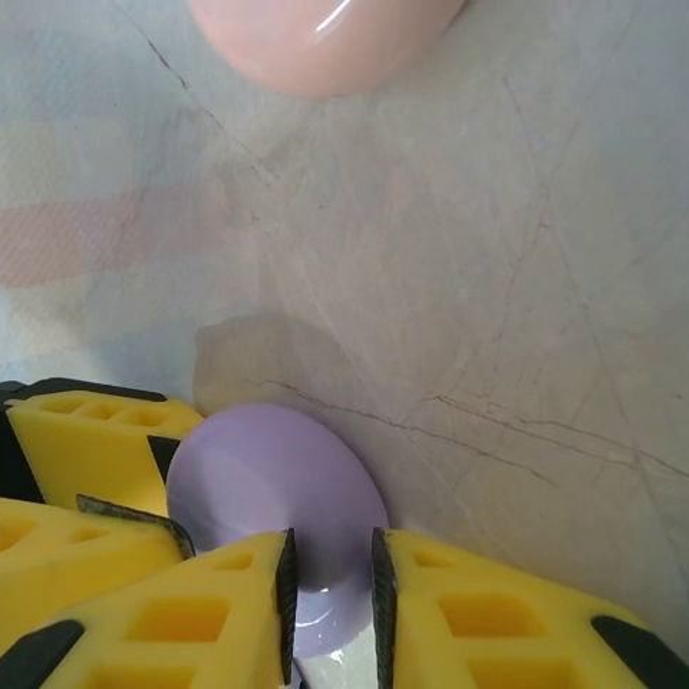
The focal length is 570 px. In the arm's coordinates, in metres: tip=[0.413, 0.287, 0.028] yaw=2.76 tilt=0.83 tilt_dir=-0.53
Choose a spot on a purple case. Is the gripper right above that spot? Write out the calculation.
Purple case: at (273, 481)
Spot straight below the gripper: (346, 549)
Gap right in the image ~ -0.015 m
Gap up in the image ~ 0.008 m
Image right, in the arm's axes = (cos(yaw), sin(yaw)) = (cos(2.76), sin(2.76)) = (-0.928, 0.372)
Image up, in the arm's axes = (-sin(yaw), cos(yaw)) = (-0.372, -0.928)
Move = gap right * image right + gap up * image up = -0.015 * (-0.928, 0.372) + 0.008 * (-0.372, -0.928) = (0.011, -0.013) m
Target = tip + move = (0.413, 0.287) + (0.011, -0.013) = (0.424, 0.274) m
Distance to move = sqrt(0.011**2 + (-0.013)**2) = 0.017 m
Lined up (within 0.02 m)? 0.017 < 0.02, so yes
